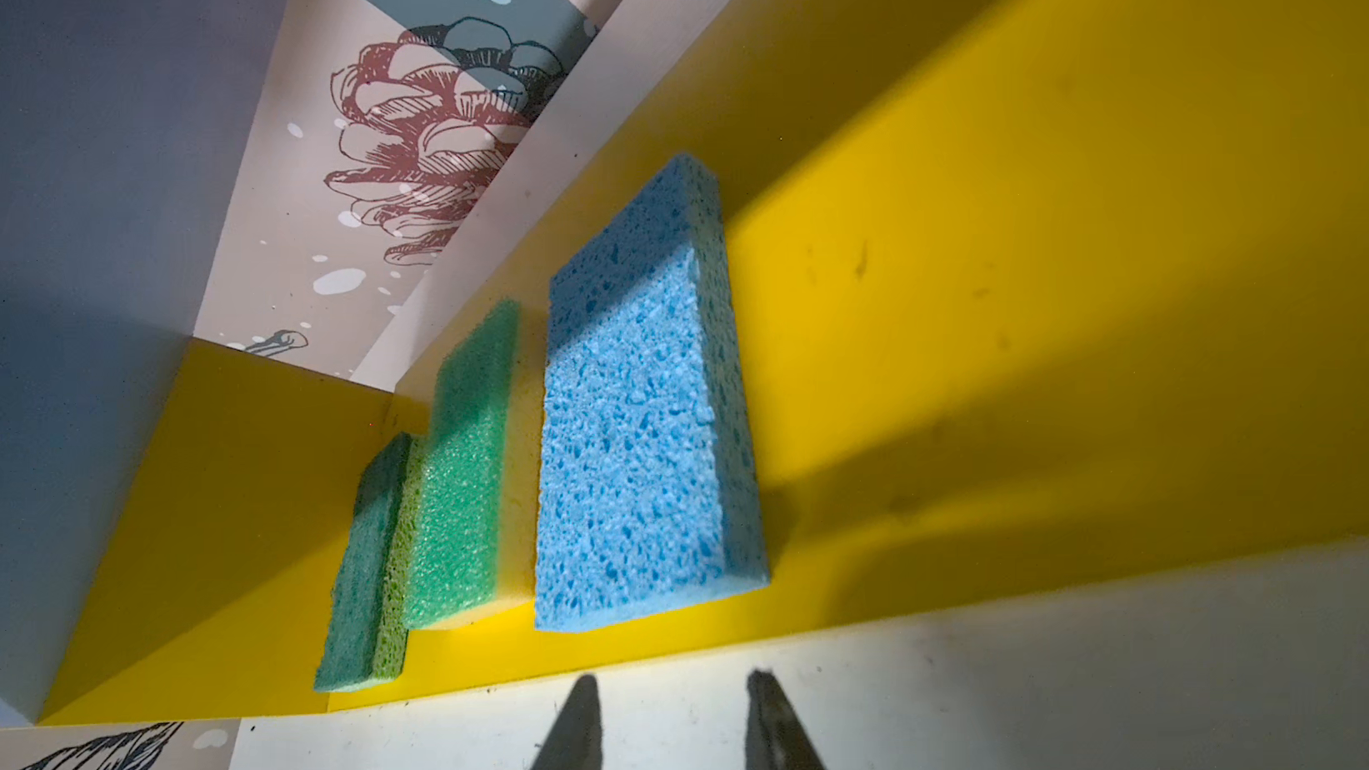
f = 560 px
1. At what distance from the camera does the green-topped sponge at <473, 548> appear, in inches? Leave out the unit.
7.7
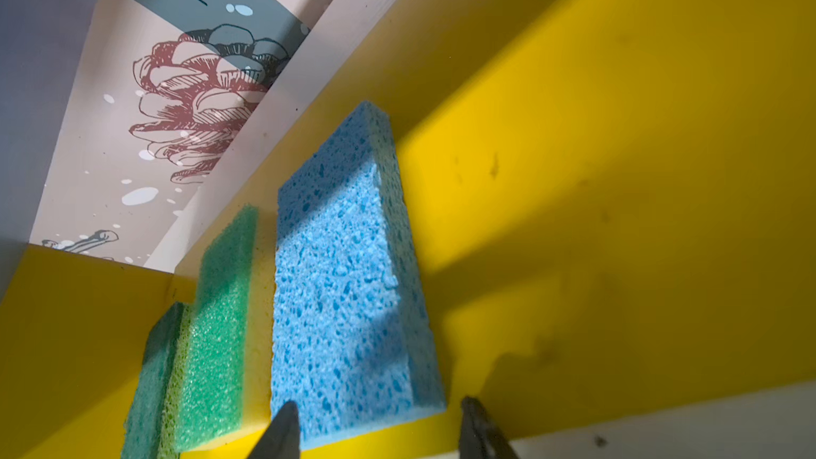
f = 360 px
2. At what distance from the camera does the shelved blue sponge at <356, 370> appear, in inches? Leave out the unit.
4.3
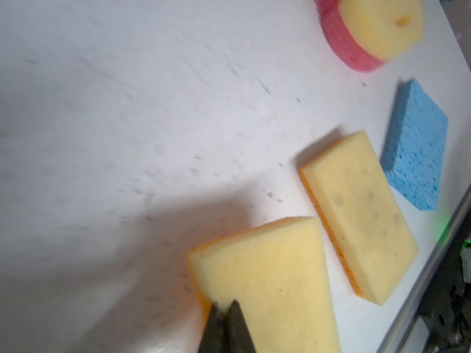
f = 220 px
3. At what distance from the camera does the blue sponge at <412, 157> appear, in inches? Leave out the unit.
8.8
